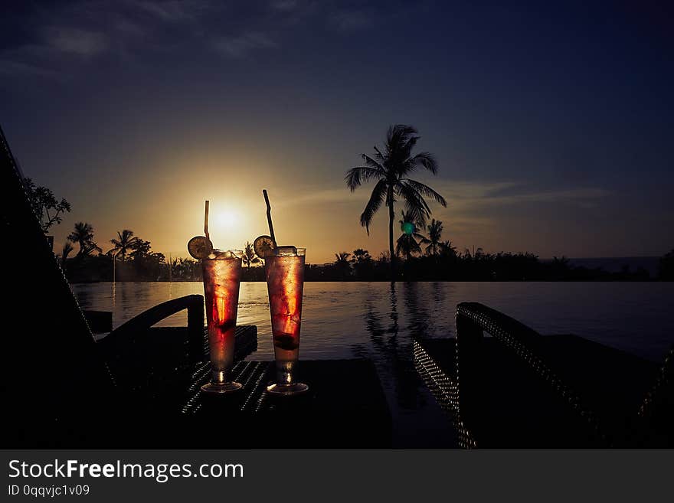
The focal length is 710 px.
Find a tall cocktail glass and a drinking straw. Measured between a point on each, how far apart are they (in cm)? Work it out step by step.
Tall cocktail glass: pixel (286, 314), depth ≈ 105.9 cm
Drinking straw: pixel (269, 215), depth ≈ 131.4 cm
Gap across the image ≈ 16.8 cm
Depth gap = 131.4 - 105.9 = 25.5 cm
Distance = sqrt(gap across the image^2 + depth gap^2) = sqrt(16.8^2 + 25.5^2) = 30.5 cm
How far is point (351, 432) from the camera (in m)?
0.982
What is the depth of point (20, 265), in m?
0.952
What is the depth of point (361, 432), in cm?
98.2
